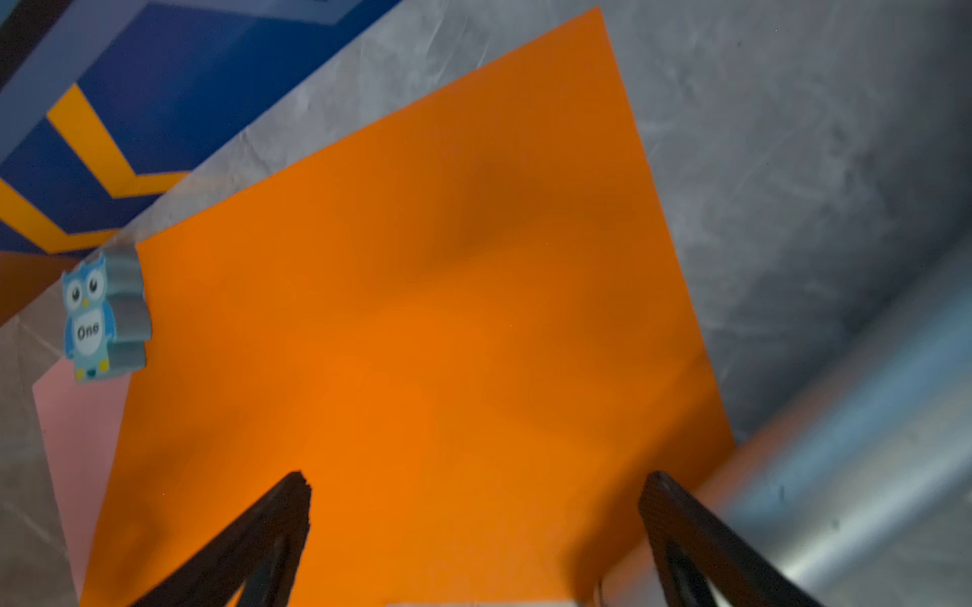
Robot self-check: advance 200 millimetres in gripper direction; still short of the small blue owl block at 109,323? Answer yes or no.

no

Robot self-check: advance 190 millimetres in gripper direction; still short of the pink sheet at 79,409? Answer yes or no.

no

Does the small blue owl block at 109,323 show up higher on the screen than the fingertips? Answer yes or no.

Yes.

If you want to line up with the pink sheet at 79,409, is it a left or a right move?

I'd say left.

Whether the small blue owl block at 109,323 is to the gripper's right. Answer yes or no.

no

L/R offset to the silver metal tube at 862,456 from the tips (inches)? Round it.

Probably 4 inches to the right.

